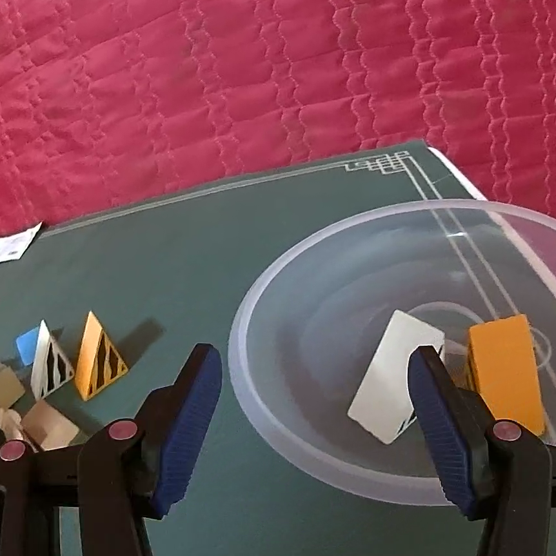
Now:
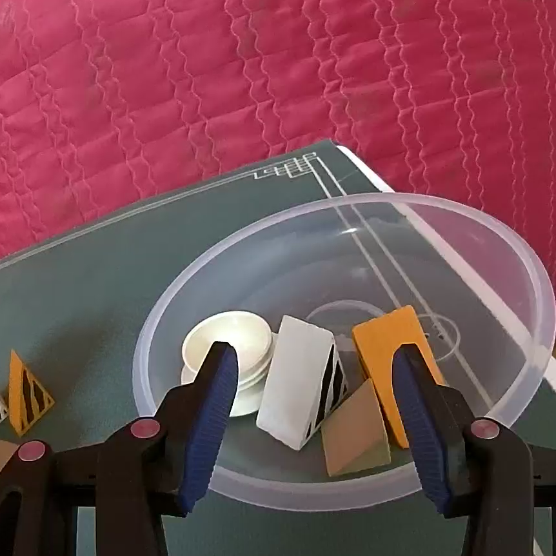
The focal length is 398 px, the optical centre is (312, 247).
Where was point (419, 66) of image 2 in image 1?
[514, 78]
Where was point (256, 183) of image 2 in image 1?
[347, 175]
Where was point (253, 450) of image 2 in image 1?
[345, 439]
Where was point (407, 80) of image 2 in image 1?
[501, 90]
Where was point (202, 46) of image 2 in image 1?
[303, 32]
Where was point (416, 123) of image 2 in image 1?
[505, 134]
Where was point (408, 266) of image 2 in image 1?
[503, 276]
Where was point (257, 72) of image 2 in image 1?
[356, 64]
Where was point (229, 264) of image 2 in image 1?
[329, 253]
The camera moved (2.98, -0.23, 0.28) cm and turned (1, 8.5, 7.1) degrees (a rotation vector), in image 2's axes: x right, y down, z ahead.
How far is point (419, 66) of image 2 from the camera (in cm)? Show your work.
In image 1: (514, 78)
Lens distortion: too large to triangulate
Depth by eye: about 53.5 cm
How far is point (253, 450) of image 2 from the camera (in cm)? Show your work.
In image 1: (345, 439)
Lens distortion: too large to triangulate
Depth by eye: about 17.2 cm
